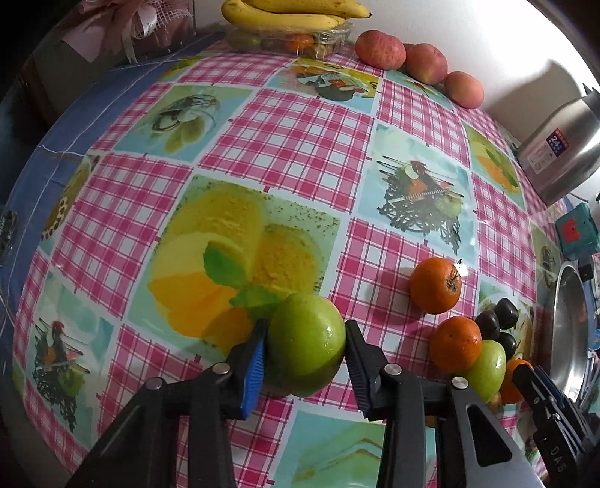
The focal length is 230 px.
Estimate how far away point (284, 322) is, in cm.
9.7
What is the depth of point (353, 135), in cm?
17.6
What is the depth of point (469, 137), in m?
0.21
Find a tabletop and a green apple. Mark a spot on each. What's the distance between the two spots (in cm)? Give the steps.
Tabletop: pixel (285, 135), depth ≈ 16.7 cm
Green apple: pixel (306, 344), depth ≈ 9.1 cm
Difference across the image ≈ 13.9 cm
Depth difference = 16.7 - 9.1 = 7.6 cm
Total distance = √(difference across the image² + depth difference²) = √(13.9² + 7.6²) = 15.8 cm
